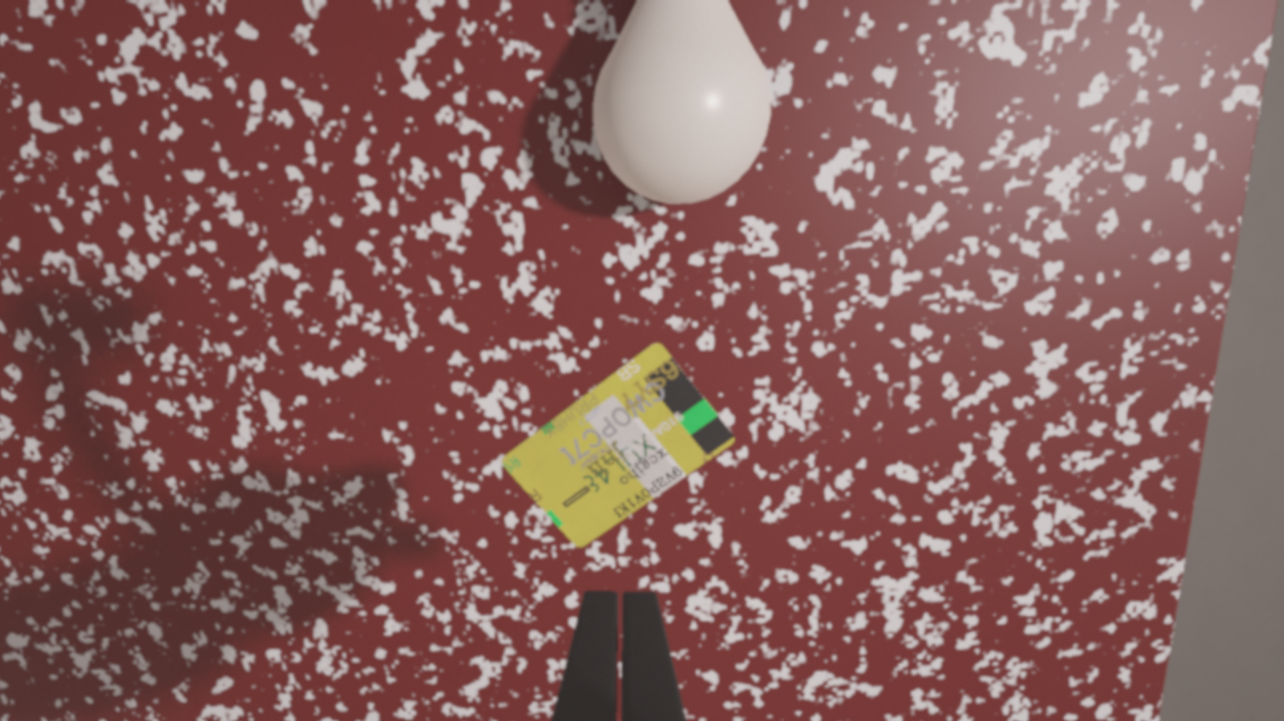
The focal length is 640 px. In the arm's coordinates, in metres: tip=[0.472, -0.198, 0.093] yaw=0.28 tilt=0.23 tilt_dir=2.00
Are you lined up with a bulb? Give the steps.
Bulb: at (681, 101)
Going straight down, the gripper lands at: (634, 412)
Error right in the image: about 0.013 m
Error up in the image: about 0.113 m
Image right, in the arm's axes = (cos(yaw), sin(yaw)) = (cos(0.28), sin(0.28)) = (0.961, 0.276)
Image up, in the arm's axes = (-sin(yaw), cos(yaw)) = (-0.276, 0.961)
Move = error right * image right + error up * image up = 0.013 * (0.961, 0.276) + 0.113 * (-0.276, 0.961) = (-0.019, 0.112) m
Target = tip + move = (0.472, -0.198) + (-0.019, 0.112) = (0.453, -0.086) m
Distance to move = sqrt((-0.019)^2 + 0.112^2) = 0.114 m
Lined up (within 0.02 m)? 0.114 >= 0.02, so no
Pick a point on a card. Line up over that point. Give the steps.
Card: at (618, 446)
Going straight down, the gripper lands at: (634, 412)
Error right in the image: about -0.006 m
Error up in the image: about -0.015 m
Image right, in the arm's axes = (cos(yaw), sin(yaw)) = (cos(0.28), sin(0.28)) = (0.961, 0.276)
Image up, in the arm's axes = (-sin(yaw), cos(yaw)) = (-0.276, 0.961)
Move = error right * image right + error up * image up = -0.006 * (0.961, 0.276) + (-0.015) * (-0.276, 0.961) = (-0.002, -0.016) m
Target = tip + move = (0.472, -0.198) + (-0.002, -0.016) = (0.470, -0.214) m
Distance to move = sqrt((-0.002)^2 + (-0.016)^2) = 0.016 m
Lined up to begin with (within 0.02 m)? 0.016 < 0.02, so yes
